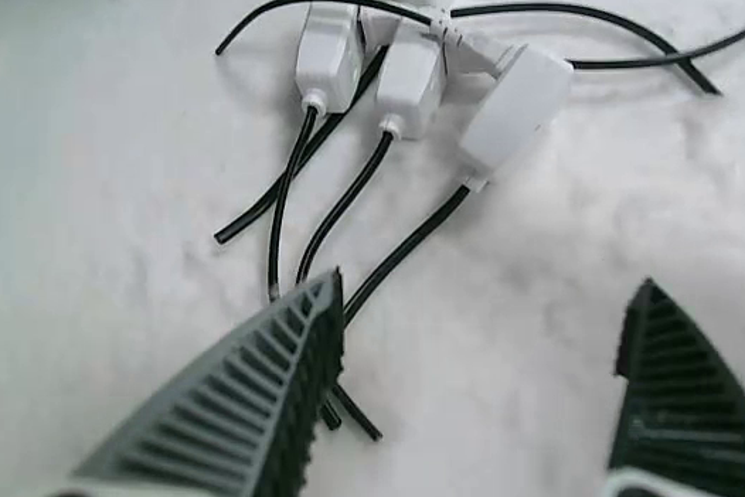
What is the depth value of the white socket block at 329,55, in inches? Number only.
10.0
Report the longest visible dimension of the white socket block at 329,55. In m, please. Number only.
0.046
